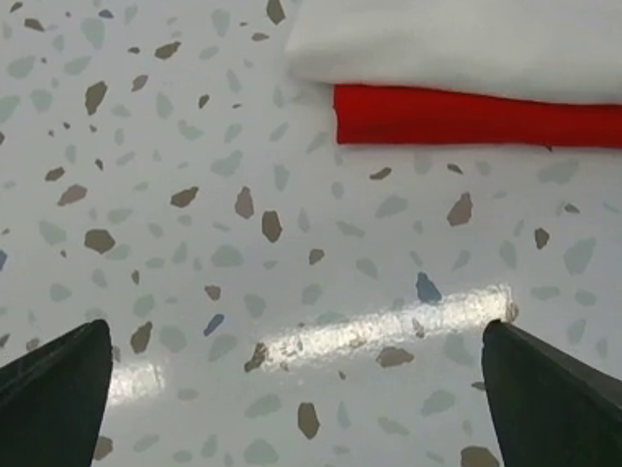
| the spot at (172, 428) z distance from camera (inches) | 14.9 |
| the spot at (251, 308) camera range (inches) | 15.4 |
| depth to the spot at (455, 466) (inches) | 14.0 |
| camera depth of the spot at (567, 48) (inches) | 13.8 |
| real distance the spot at (166, 141) to the spot at (567, 48) (inches) | 9.8 |
| the spot at (172, 340) observed depth (inches) | 15.4 |
| depth of the spot at (398, 353) (inches) | 14.8 |
| depth to the spot at (166, 141) (inches) | 16.8 |
